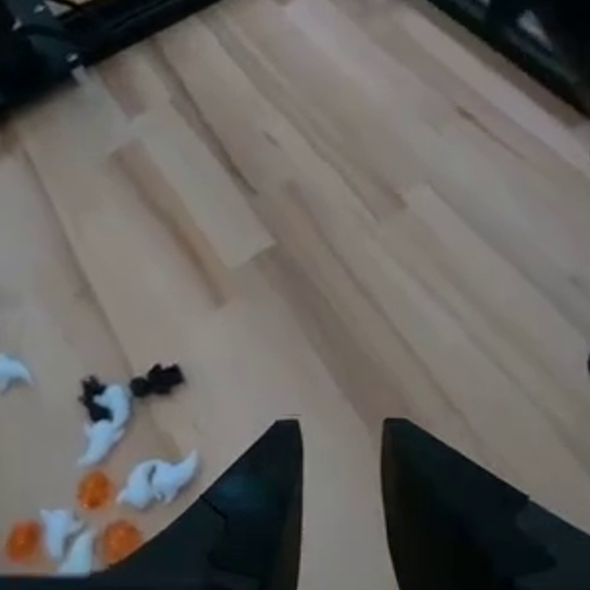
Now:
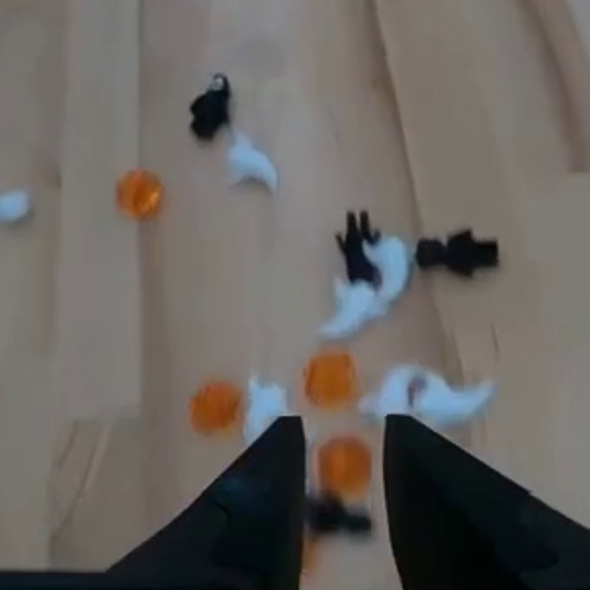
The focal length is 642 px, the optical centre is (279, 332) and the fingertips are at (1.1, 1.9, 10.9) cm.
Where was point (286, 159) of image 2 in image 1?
[33, 359]
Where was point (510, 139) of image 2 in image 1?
[173, 301]
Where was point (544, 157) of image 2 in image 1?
[196, 304]
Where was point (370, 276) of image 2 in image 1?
[106, 415]
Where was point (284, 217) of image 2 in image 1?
[41, 399]
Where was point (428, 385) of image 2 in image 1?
[158, 469]
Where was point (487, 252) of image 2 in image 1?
[174, 374]
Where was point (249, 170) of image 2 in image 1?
[10, 376]
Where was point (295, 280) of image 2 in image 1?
[57, 436]
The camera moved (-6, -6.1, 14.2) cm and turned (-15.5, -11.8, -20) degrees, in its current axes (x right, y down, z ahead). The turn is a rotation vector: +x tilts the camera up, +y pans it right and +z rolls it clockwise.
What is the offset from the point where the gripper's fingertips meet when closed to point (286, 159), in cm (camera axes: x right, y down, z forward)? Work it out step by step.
In image 1: (33, 359)
Lens distortion: small
Without the rotation = (33, 359) rotated by (15.5, 11.8, 20) degrees = (202, 126)
Shift in x = 202 − 286 = -84 px
Pixels from centre = 202 − 279 = -77 px
Depth = (focal length × move right − pixels from centre × move ahead) ÷ shift = (642 × (-6) − (-77) × 14.2) ÷ (-84) = (-3852 − (-1093.4)) ÷ (-84) = -2758.6 ÷ (-84) = 32.8 cm
Right of the camera = (x − centre x) × depth ÷ focal length = (286 − 279) × 32.8 ÷ 642 = 0.4 cm
Down from the camera = (y − centre y) × depth ÷ focal length = (159 − 332) × 32.8 ÷ 642 = -8.8 cm
Offset = (right, down, depth) − fingertips = (0.4, -8.8, 32.8) − (1.1, 1.9, 10.9) = (-0.7, -10.7, 21.9) cm
Between the fingers? no
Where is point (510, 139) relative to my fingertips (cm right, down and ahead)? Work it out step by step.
In image 1: (173, 301)
Lens distortion: small
Without the rotation = (173, 301) rotated by (15.5, 11.8, 20) degrees = (351, 111)
Shift in x = 351 − 510 = -159 px
Pixels from centre = 351 − 279 = 72 px
Depth = (focal length × move right − pixels from centre × move ahead) ÷ shift = (642 × (-6) − 72 × 14.2) ÷ (-159) = (-3852 − 1022.4) ÷ (-159) = -4874.4 ÷ (-159) = 30.7 cm
Right of the camera = (x − centre x) × depth ÷ focal length = (510 − 279) × 30.7 ÷ 642 = 11.0 cm
Down from the camera = (y − centre y) × depth ÷ focal length = (139 − 332) × 30.7 ÷ 642 = -9.2 cm
Offset = (right, down, depth) − fingertips = (11.0, -9.2, 30.7) − (1.1, 1.9, 10.9) = (9.9, -11.1, 19.8) cm
Between the fingers? no
